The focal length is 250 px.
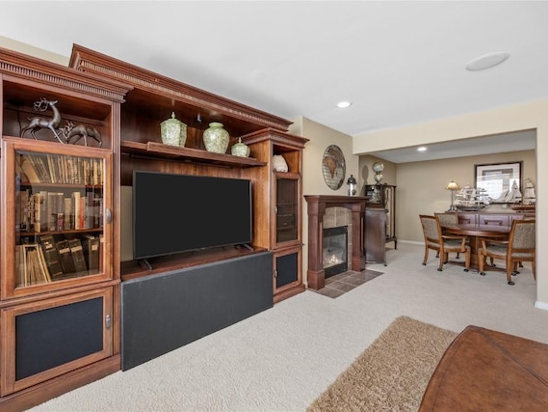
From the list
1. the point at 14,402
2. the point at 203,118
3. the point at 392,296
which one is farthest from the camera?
the point at 392,296

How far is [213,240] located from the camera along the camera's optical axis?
2444 millimetres

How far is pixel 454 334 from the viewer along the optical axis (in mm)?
2272

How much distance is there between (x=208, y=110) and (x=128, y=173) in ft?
3.03

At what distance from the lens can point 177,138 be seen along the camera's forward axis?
2.12 m

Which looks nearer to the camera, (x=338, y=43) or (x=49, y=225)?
(x=49, y=225)

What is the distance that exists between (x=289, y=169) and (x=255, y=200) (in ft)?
2.34

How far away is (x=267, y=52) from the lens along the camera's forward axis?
1940 millimetres

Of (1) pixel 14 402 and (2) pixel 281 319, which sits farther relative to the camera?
(2) pixel 281 319

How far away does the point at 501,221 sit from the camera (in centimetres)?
500

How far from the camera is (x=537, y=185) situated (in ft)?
9.75

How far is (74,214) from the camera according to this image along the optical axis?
5.36 feet

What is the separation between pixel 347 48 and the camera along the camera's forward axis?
192 centimetres

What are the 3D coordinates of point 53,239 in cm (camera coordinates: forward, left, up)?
(157, 147, -22)

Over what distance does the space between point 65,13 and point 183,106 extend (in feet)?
2.94

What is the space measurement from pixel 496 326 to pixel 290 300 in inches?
79.9

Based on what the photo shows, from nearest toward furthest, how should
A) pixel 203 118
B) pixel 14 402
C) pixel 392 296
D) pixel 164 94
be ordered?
pixel 14 402
pixel 164 94
pixel 203 118
pixel 392 296

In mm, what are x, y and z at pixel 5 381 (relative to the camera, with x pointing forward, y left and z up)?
(1332, 1531, -997)

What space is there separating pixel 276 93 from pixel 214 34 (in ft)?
3.57

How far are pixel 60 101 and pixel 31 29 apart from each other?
20.2 inches

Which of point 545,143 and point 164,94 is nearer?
point 164,94

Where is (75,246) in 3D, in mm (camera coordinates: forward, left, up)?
(1643, 1378, -280)

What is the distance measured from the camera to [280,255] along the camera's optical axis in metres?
2.98
